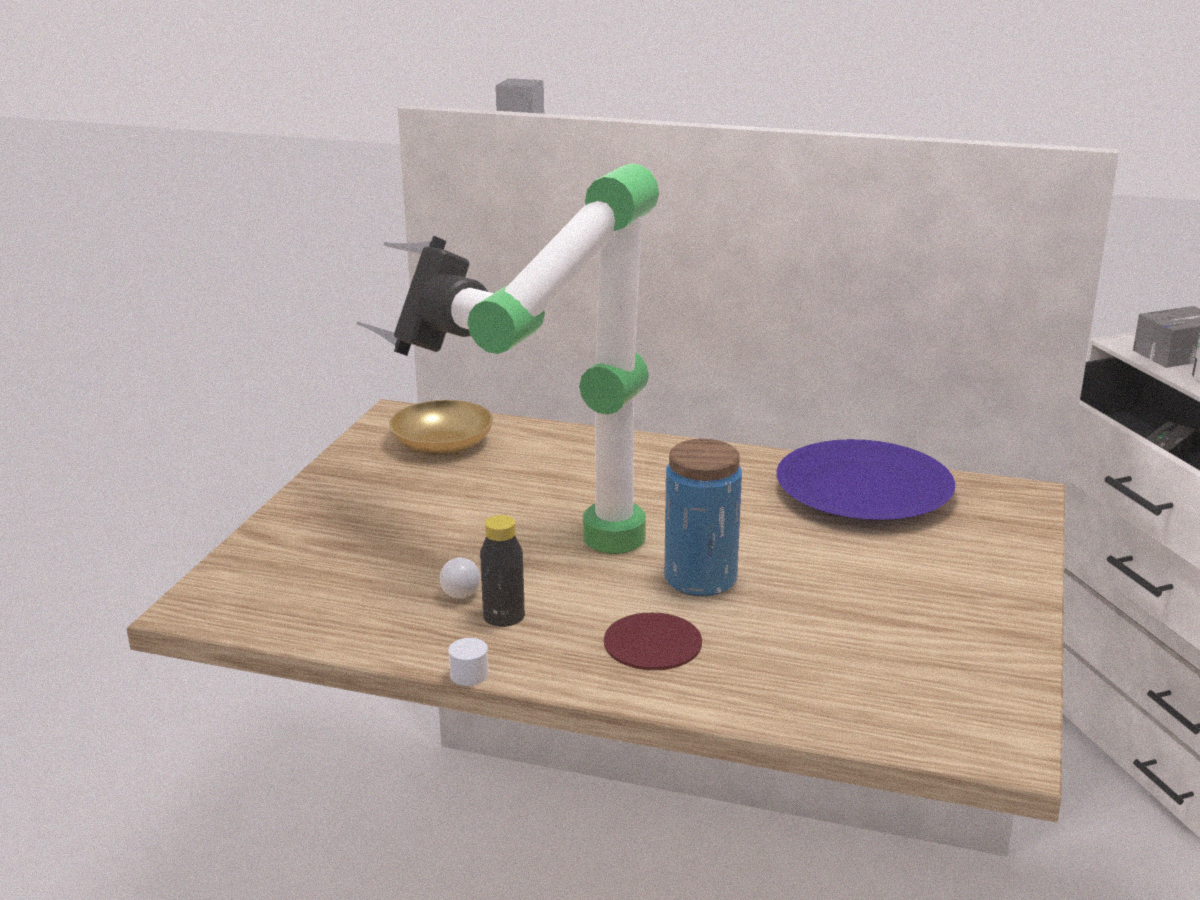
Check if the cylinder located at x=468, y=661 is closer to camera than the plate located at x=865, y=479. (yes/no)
Yes.
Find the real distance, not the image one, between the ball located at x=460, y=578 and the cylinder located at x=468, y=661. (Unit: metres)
0.15
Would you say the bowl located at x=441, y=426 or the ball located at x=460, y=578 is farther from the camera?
bowl
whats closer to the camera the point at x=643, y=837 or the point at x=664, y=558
point at x=664, y=558
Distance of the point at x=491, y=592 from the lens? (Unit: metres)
1.40
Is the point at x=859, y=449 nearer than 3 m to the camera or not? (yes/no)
Yes.
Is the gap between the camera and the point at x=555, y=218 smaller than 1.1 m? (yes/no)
No.
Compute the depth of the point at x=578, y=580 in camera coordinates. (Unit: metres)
1.50
